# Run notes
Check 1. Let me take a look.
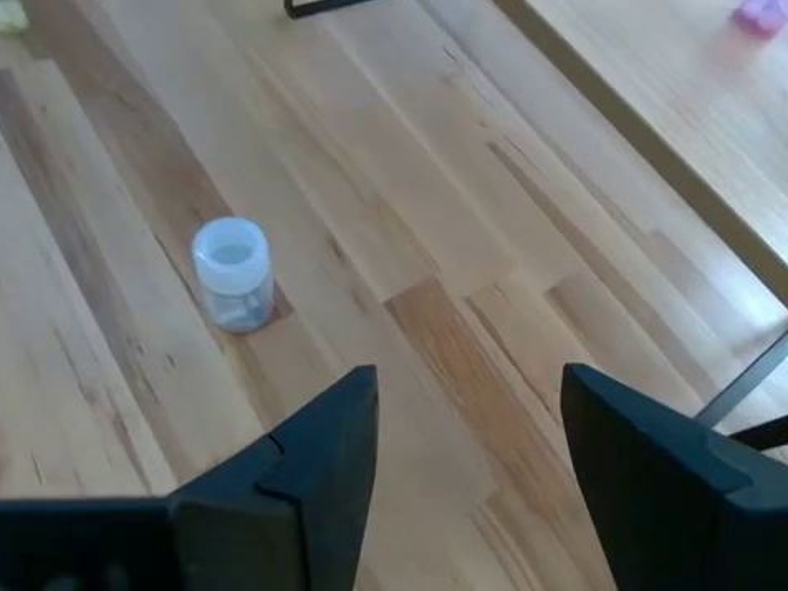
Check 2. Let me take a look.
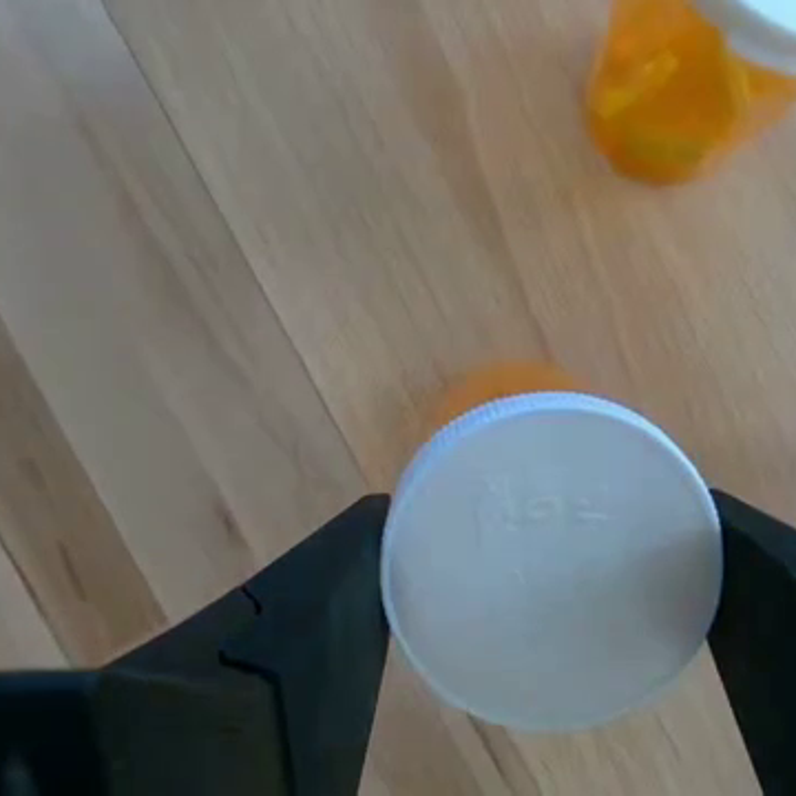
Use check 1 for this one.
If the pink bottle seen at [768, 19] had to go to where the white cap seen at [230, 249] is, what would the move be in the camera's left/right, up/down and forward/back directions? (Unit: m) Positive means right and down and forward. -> -0.245, +0.107, -0.007
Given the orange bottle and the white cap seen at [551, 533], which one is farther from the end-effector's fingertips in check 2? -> orange bottle
